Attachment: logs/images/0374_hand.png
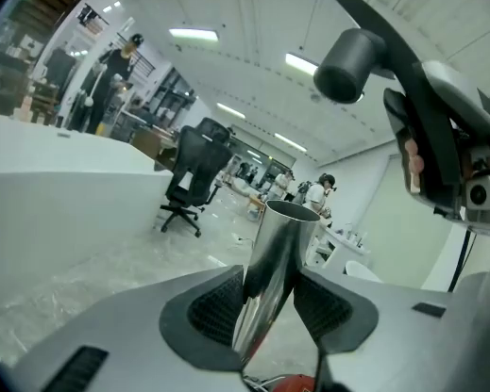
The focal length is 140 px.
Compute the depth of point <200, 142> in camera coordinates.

1.20 metres

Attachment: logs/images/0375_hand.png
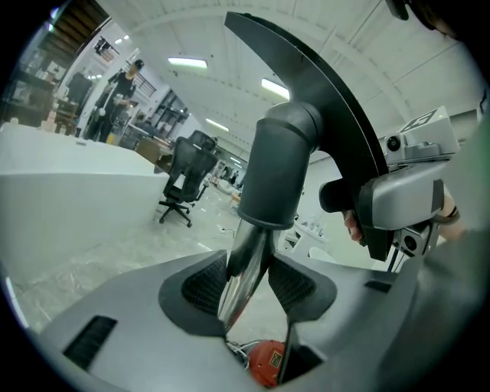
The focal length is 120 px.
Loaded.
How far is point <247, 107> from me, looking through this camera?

2.89 metres

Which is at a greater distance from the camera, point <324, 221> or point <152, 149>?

Point <324, 221>

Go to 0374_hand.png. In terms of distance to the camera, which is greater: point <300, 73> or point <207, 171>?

Point <300, 73>

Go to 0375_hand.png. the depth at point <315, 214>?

2.27 metres

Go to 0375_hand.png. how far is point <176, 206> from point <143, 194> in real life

0.68 metres

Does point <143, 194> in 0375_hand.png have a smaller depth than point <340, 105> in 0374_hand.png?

Yes

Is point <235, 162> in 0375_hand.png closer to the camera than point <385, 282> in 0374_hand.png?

No

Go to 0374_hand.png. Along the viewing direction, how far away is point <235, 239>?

1.98 metres

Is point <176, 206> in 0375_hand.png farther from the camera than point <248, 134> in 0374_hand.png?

No

